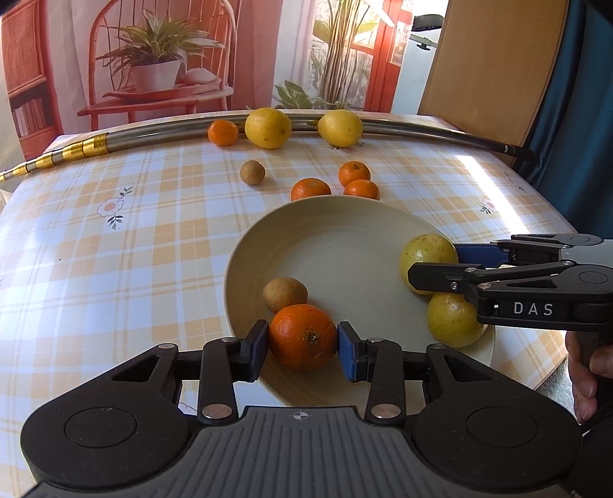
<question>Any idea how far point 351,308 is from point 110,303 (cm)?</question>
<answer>Roughly 17.8 centimeters.</answer>
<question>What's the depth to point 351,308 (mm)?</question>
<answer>About 198 millimeters from the camera.</answer>
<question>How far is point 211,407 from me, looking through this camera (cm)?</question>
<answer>About 6.1 centimeters.</answer>
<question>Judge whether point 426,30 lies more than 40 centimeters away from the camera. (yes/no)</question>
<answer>yes</answer>
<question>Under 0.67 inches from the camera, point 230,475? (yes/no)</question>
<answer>no</answer>
